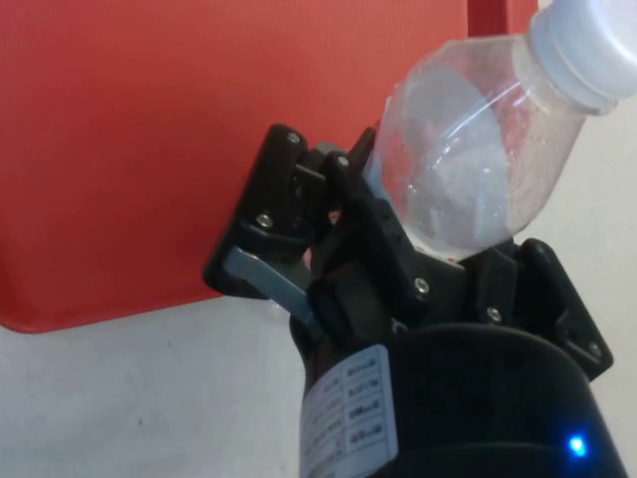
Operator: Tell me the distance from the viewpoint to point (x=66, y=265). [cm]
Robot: 39.9 centimetres
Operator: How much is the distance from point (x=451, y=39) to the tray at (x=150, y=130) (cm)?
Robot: 20.2 centimetres
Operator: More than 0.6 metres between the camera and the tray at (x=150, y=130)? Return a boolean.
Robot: false
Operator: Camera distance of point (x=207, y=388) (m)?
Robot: 0.460 metres
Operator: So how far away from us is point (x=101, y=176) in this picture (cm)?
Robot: 38.3 centimetres
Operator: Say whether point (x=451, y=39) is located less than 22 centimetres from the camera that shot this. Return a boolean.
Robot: false
